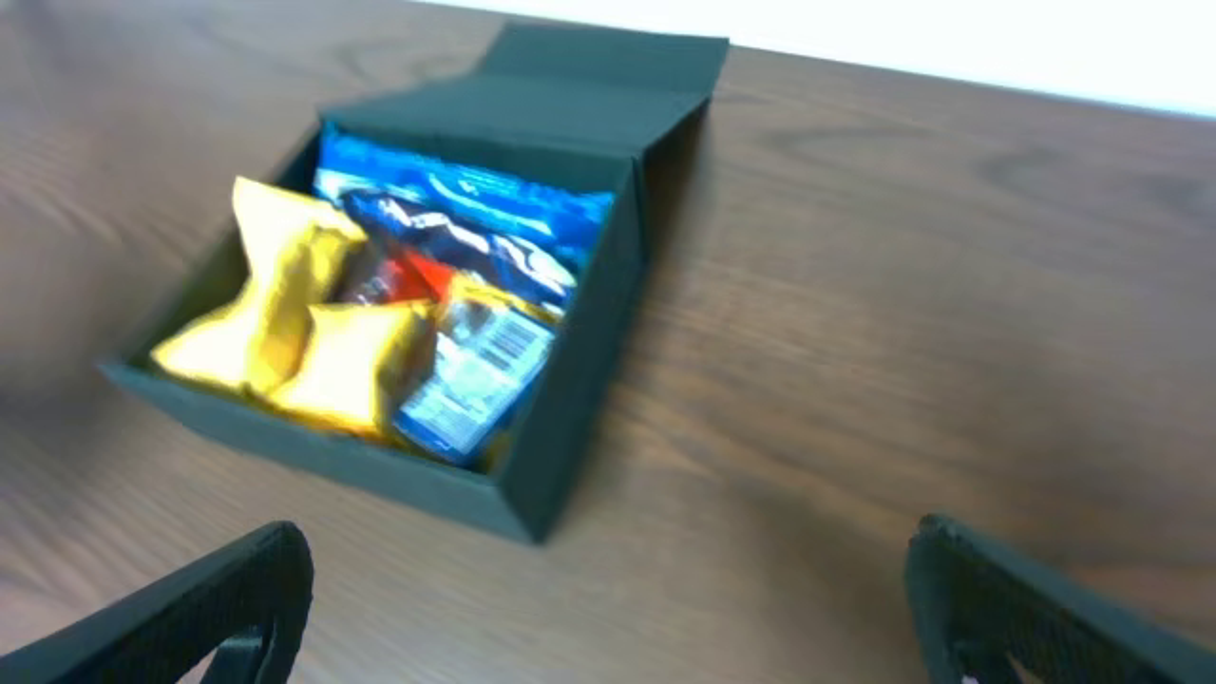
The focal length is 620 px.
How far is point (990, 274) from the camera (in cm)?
34.0
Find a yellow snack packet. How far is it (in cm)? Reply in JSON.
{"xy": [339, 390], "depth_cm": 26.0}
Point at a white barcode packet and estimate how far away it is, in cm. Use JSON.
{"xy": [462, 401], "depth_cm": 25.8}
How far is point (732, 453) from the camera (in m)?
0.298
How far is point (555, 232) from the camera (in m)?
0.319
